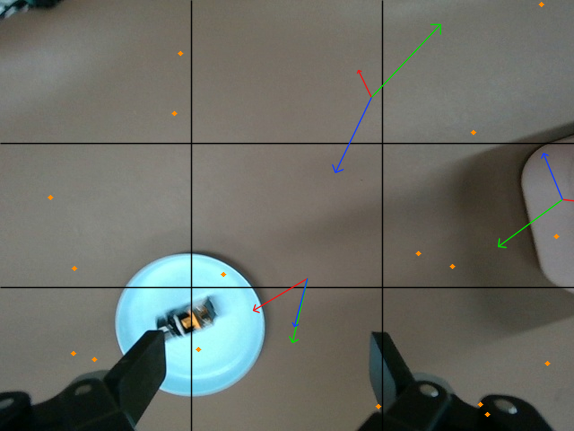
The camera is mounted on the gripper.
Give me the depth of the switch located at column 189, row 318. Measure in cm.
41.8 centimeters

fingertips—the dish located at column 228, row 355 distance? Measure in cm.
31.8 centimeters

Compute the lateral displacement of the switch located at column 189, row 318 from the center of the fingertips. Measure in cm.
11.1 centimeters left

